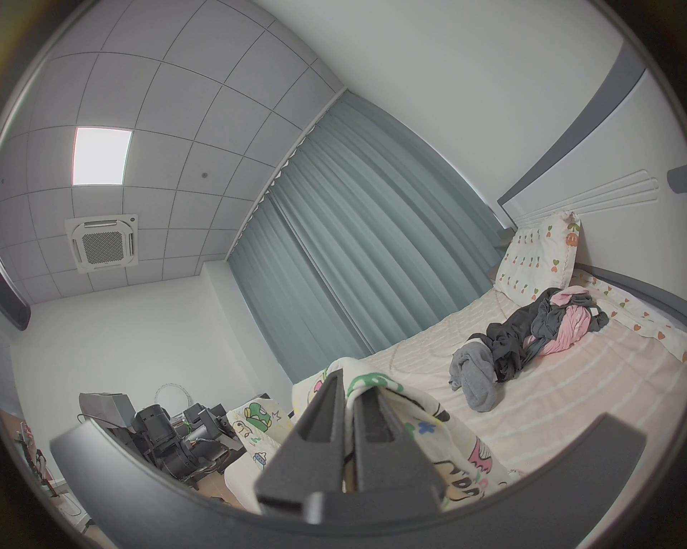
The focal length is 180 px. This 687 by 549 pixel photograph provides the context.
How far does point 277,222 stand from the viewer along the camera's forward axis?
7.769 ft

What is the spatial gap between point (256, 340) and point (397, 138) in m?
3.271

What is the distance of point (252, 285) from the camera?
2813 millimetres

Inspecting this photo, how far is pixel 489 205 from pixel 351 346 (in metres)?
1.921

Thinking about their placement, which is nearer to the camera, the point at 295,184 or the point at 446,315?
the point at 446,315

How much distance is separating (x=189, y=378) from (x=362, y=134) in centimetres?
379.6

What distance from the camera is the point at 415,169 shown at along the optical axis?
1.485 m

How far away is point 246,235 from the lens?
9.095 ft

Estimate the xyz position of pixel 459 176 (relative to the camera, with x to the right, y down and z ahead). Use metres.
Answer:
(0.998, -0.841, 1.301)

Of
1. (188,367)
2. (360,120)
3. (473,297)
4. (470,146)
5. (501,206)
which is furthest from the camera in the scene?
(188,367)

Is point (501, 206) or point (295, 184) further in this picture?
point (295, 184)

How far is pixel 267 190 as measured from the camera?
2411 mm

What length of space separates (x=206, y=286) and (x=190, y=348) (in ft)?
3.636

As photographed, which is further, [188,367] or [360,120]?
[188,367]

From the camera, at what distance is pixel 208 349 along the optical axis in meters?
2.381

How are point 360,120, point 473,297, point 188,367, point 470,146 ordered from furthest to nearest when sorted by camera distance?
point 188,367 → point 360,120 → point 473,297 → point 470,146

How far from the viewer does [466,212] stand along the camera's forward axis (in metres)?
1.343

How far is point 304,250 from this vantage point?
2.188m

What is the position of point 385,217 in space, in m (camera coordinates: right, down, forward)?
(0.401, -0.535, 1.679)

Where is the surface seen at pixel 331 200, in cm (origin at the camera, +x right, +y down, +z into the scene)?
(-11.7, -80.6, 193.6)

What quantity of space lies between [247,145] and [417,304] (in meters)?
2.466

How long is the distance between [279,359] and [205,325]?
135.5cm

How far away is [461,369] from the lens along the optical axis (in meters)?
0.514
